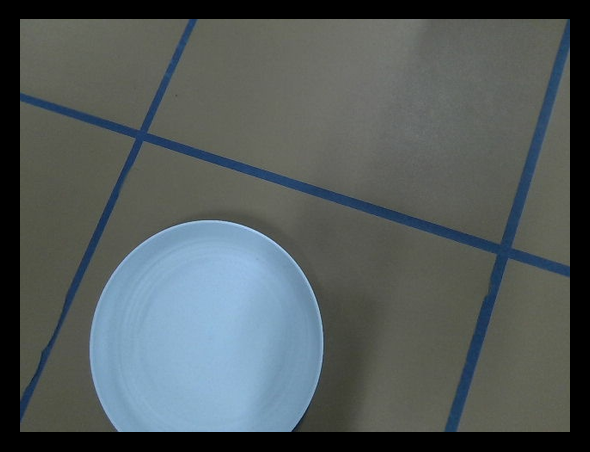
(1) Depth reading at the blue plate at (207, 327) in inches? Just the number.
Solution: 15.7
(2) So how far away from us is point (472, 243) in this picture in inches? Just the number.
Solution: 15.0
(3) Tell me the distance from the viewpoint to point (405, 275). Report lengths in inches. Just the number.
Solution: 15.2
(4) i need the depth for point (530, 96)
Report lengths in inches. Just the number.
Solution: 15.7
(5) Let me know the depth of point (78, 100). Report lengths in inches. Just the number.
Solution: 18.7
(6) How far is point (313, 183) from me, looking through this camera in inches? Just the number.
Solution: 16.4
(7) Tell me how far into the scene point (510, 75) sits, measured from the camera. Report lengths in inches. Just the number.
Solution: 15.9
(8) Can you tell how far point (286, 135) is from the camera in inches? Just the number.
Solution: 16.9
